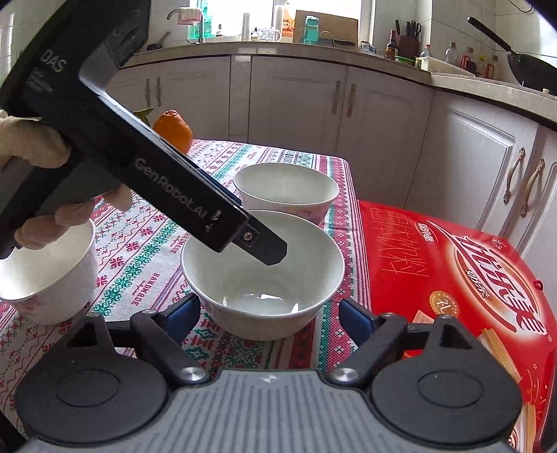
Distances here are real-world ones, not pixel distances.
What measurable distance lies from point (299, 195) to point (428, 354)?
0.263m

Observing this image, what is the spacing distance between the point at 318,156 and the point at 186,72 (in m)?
0.812

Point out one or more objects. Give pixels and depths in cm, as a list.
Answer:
- orange (172, 131): 41.4 cm

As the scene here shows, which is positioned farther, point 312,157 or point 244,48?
point 244,48

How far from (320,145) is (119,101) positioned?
1.008 m

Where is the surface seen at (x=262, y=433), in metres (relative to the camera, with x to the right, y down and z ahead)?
(-0.001, 0.034, 0.036)

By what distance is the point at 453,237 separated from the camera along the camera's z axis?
12.70 inches

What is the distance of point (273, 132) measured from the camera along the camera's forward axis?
40.69 inches

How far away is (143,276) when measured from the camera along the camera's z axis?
21.6 centimetres

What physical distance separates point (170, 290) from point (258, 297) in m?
0.075

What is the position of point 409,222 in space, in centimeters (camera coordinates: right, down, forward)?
(20.7, -2.4, 34.3)

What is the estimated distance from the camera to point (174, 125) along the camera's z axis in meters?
0.412

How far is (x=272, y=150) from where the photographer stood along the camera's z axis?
51.7cm

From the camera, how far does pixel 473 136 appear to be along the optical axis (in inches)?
21.54

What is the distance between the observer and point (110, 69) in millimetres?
107

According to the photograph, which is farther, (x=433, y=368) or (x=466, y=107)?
(x=466, y=107)

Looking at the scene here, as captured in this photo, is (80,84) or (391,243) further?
(391,243)

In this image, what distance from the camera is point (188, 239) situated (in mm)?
176
